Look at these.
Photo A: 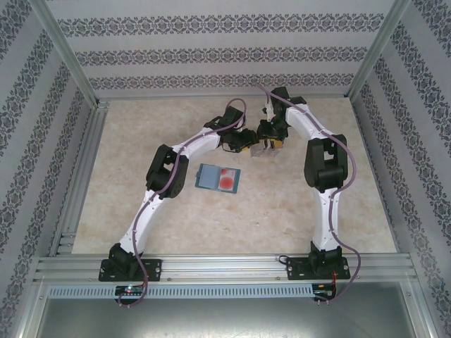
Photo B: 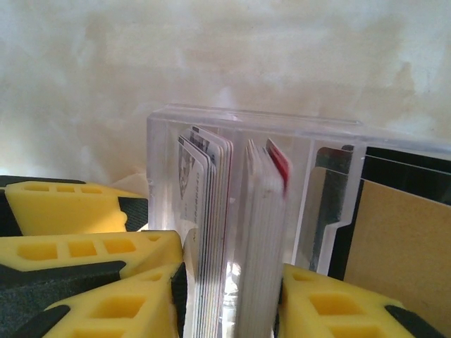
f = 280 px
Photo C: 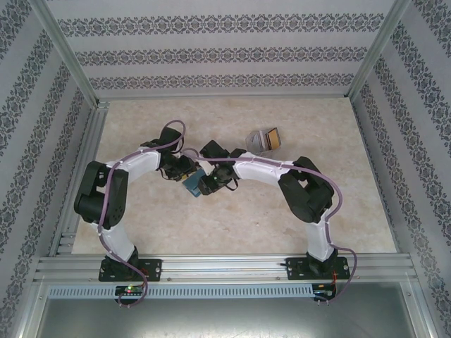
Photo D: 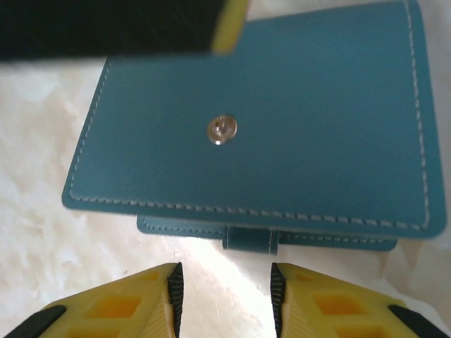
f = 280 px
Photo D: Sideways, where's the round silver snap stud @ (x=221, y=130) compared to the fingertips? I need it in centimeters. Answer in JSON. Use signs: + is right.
{"right_cm": -0.2}

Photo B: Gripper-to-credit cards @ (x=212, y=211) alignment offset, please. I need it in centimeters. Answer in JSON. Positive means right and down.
{"right_cm": -0.5, "down_cm": -2.2}

